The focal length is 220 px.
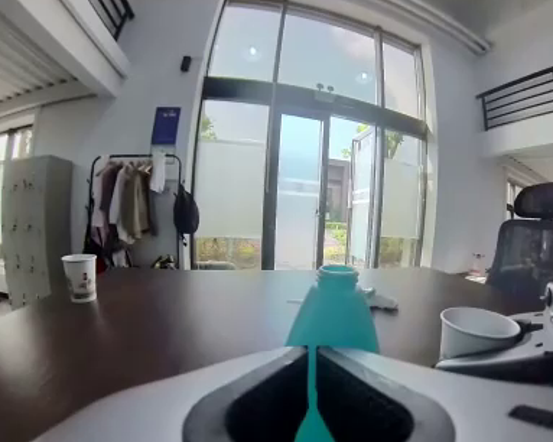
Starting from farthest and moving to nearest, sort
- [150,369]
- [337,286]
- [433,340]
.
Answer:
[433,340]
[150,369]
[337,286]

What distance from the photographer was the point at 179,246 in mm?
2166

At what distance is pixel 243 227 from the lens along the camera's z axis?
9.182 ft

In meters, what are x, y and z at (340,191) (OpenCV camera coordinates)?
(0.919, -0.443, 3.077)

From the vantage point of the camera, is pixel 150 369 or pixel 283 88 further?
pixel 283 88

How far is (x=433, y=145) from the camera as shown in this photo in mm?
2857

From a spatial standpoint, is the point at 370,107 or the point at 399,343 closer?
the point at 399,343

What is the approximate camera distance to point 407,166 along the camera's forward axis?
119.84 inches

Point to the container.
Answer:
(335, 308)

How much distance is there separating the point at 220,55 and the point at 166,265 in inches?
110.76

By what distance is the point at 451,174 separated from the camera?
281.4cm

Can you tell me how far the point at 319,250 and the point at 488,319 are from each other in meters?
2.776

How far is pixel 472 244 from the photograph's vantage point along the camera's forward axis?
9.452 feet

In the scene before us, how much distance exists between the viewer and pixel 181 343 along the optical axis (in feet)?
0.897

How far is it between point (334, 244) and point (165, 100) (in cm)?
292.0

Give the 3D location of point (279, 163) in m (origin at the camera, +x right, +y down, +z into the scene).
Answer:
(0.029, -0.748, 2.827)

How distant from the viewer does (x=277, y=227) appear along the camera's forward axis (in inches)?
112.22

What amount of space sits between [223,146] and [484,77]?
4938 mm
